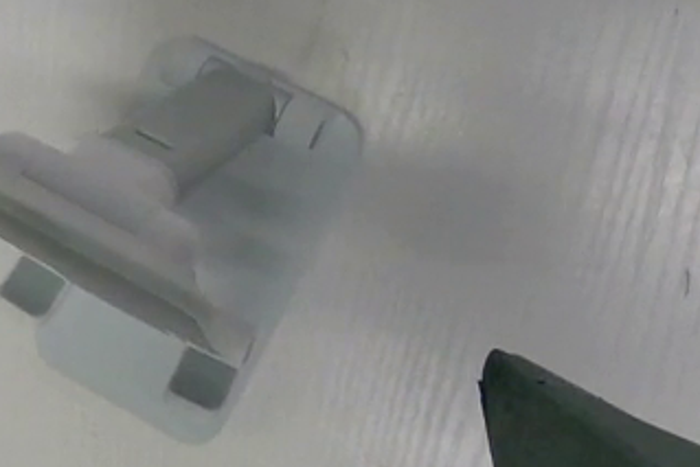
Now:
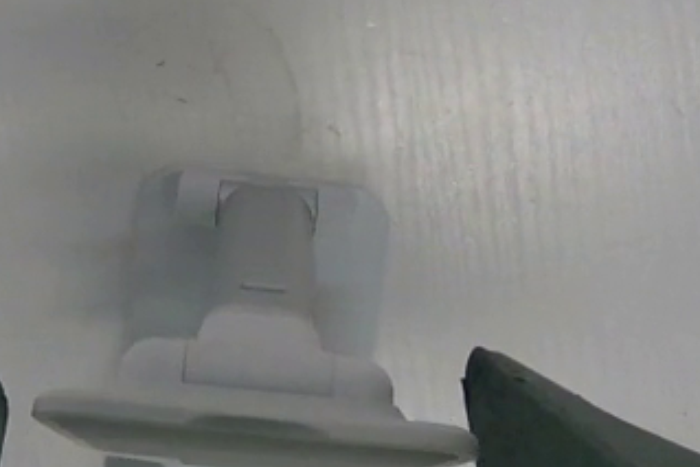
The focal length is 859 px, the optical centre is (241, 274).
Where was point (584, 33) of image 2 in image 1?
[618, 44]
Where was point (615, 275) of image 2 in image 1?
[559, 291]
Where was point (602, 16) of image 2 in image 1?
[643, 33]
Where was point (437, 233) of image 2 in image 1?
[405, 185]
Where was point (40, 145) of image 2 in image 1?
out of view
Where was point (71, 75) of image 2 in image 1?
out of view
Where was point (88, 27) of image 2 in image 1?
out of view
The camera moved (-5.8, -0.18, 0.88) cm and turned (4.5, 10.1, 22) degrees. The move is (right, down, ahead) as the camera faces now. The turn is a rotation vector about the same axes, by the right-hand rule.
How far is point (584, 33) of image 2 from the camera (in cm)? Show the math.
In image 1: (618, 44)
Lens distortion: small
Corrected for the turn = (618, 44) rotated by (-4.5, -10.1, -22) degrees = (355, 35)
Shift in x = 355 − 584 = -229 px
Pixels from centre = 355 − 241 = 114 px
Depth = (focal length × move right − pixels from centre × move ahead) / shift = (859 × (-5.8) − 114 × 0.88) / (-229) = (-4982.2 − 100.32) / (-229) = -5082.52 / (-229) = 22.2 cm
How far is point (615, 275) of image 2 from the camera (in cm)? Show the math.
In image 1: (559, 291)
Lens distortion: small
Corrected for the turn = (559, 291) rotated by (-4.5, -10.1, -22) degrees = (396, 268)
Shift in x = 396 − 615 = -219 px
Pixels from centre = 396 − 241 = 155 px
Depth = (focal length × move right − pixels from centre × move ahead) / shift = (859 × (-5.8) − 155 × 0.88) / (-219) = (-4982.2 − 136.4) / (-219) = -5118.6 / (-219) = 23.4 cm
